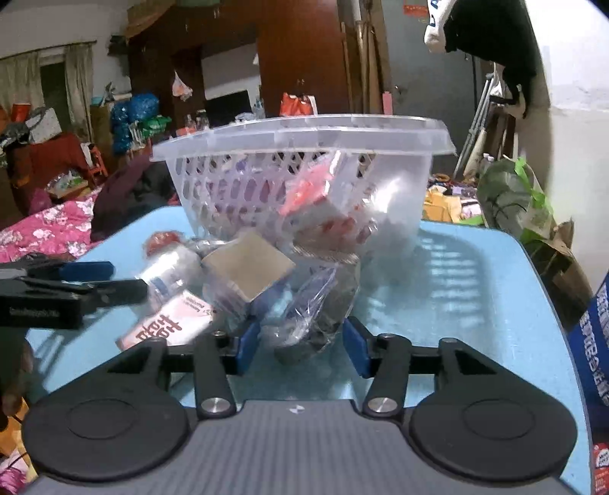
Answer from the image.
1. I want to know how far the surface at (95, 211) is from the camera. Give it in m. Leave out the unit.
1.055
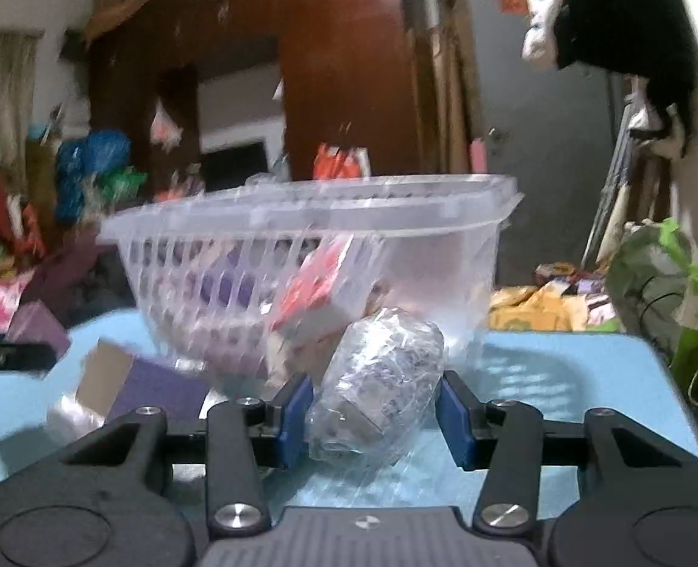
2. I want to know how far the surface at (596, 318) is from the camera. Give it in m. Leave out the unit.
0.869
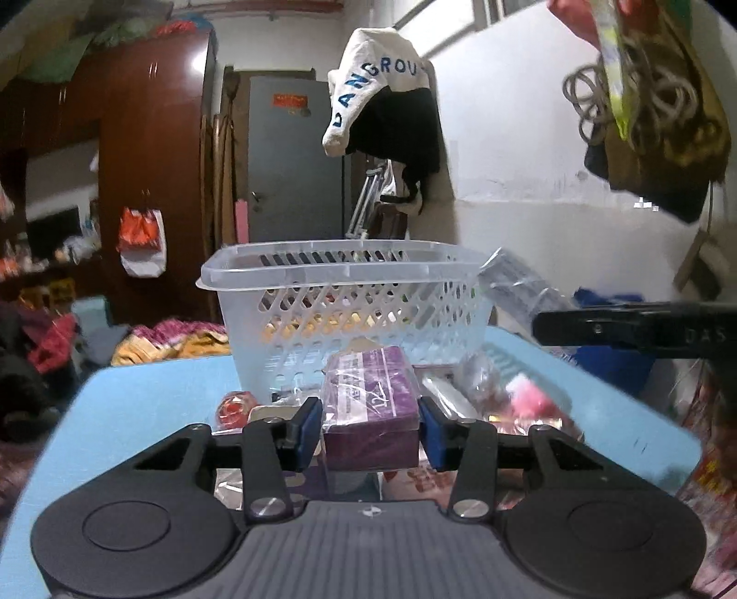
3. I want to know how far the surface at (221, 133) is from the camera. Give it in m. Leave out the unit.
2.198
